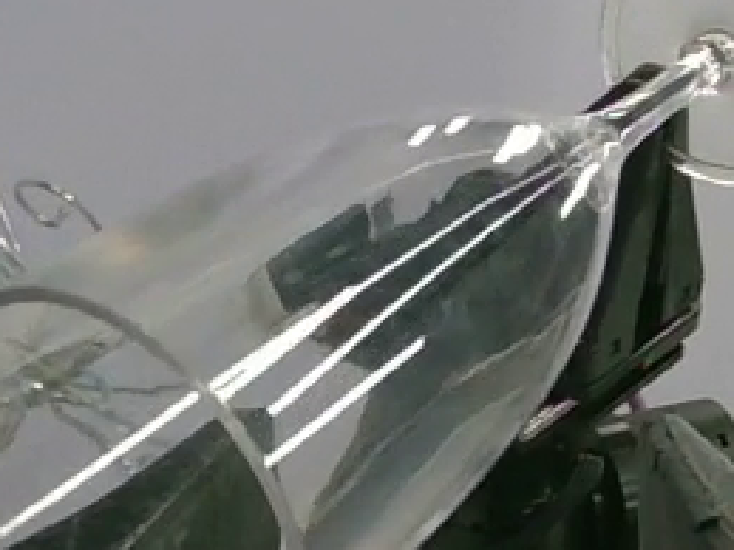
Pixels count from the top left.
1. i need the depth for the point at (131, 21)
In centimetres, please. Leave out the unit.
81.3
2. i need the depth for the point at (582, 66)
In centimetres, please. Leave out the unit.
84.1
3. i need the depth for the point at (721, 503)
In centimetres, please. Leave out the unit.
10.4
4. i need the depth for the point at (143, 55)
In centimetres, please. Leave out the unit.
81.7
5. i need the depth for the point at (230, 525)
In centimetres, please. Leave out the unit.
12.1
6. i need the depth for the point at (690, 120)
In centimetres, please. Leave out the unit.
32.3
